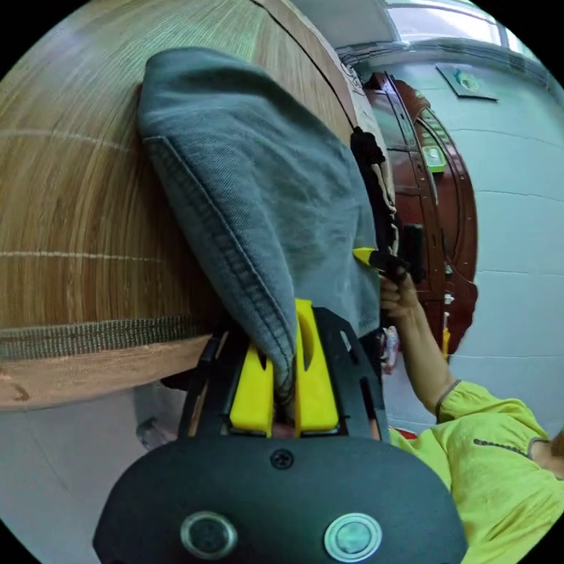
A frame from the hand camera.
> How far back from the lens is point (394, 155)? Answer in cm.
Approximately 108.8 cm.
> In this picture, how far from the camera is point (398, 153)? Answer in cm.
Close to 108.1 cm.
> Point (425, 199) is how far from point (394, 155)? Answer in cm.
About 37.4 cm apart.
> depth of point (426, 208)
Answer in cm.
The camera is 101.1 cm from point (426, 208).
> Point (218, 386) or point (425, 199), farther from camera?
That's point (425, 199).
